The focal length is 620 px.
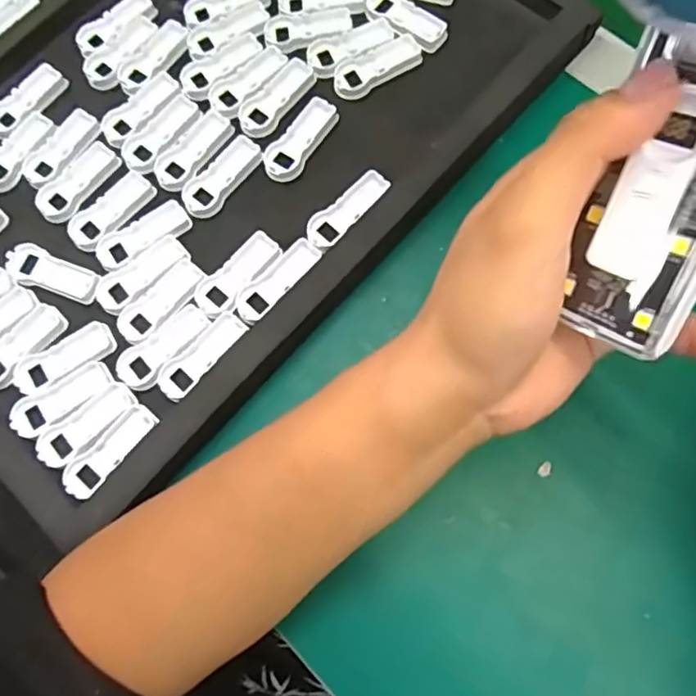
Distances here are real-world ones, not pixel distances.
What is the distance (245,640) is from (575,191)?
0.238 metres

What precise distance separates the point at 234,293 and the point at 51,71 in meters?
0.196

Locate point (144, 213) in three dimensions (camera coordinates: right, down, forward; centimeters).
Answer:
(-12.0, -8.0, 36.7)

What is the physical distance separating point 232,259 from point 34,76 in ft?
0.608

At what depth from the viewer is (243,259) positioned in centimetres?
35.2

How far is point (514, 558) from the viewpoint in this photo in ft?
1.035

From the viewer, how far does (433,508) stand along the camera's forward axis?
1.047ft

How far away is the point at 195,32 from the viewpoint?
1.301 ft

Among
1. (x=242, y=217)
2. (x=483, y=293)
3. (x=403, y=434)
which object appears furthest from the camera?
(x=242, y=217)

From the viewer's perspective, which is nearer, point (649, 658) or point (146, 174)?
point (649, 658)

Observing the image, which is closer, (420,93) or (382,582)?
(382,582)

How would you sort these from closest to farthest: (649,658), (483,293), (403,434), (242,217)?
(483,293) → (403,434) → (649,658) → (242,217)

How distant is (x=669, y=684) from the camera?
0.962 feet

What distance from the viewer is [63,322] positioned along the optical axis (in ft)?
1.156

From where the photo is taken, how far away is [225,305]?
34.6 cm

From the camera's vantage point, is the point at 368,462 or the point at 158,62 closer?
the point at 368,462

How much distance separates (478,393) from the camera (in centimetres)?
21.6

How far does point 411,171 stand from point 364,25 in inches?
4.52

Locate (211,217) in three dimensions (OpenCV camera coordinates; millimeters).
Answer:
(-81, -77, 368)

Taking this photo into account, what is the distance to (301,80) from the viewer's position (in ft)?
1.257

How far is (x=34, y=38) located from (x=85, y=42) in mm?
35

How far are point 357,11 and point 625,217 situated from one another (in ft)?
0.895

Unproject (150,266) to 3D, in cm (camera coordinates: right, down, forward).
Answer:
(-11.3, -4.7, 35.4)
